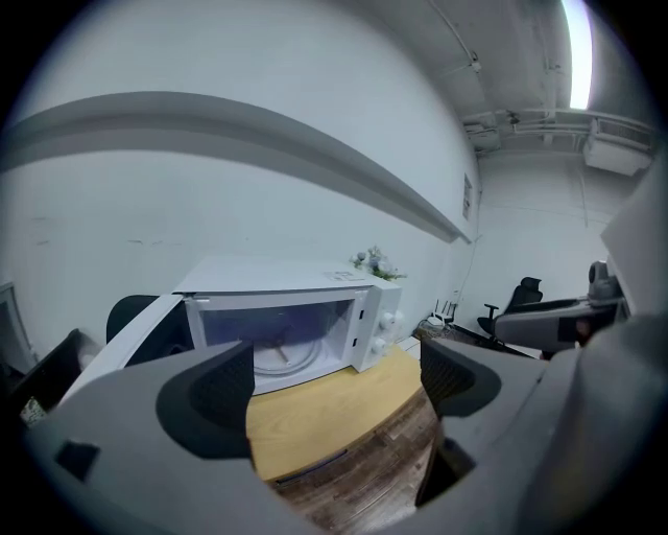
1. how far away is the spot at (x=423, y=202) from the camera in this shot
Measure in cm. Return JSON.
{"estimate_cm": 103.7}
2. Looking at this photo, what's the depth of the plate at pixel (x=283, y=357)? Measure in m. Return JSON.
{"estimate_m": 0.336}
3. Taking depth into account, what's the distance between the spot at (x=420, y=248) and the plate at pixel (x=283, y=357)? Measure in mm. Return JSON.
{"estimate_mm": 1361}
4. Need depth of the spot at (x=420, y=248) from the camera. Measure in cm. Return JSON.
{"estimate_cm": 131.1}
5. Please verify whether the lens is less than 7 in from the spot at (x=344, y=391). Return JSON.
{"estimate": false}
